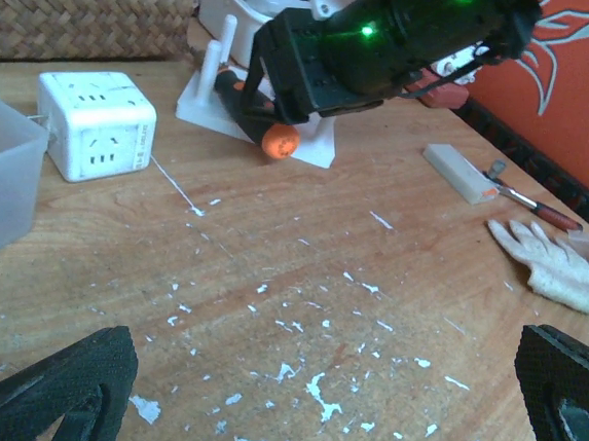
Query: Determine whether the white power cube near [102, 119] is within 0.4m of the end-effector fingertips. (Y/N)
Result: Y
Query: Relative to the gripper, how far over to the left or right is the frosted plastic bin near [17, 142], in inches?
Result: 6.2in left
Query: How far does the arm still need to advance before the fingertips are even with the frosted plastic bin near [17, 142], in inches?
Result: 4.8in
